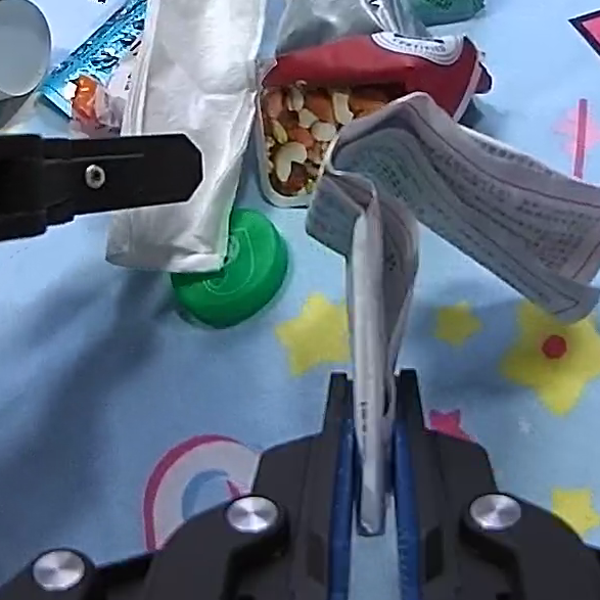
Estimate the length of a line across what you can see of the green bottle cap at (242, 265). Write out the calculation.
True size ≈ 3.9 cm
Opposite edges: (190, 321), (278, 229)
Size in the image = √((278 - 190)² + (321 - 229)²) = 127 px
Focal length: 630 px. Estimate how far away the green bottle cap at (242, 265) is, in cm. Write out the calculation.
Distance from the camera = focal length · true size / size in the image = 630 · 3.9 / 127 = 19.3 cm
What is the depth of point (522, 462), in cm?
14.2
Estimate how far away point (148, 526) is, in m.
0.150
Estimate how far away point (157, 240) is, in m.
0.178
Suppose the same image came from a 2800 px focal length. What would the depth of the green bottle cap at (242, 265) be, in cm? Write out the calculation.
Distance from the camera = focal length · true size / size in the image = 2800 · 3.9 / 127 = 86.0 cm
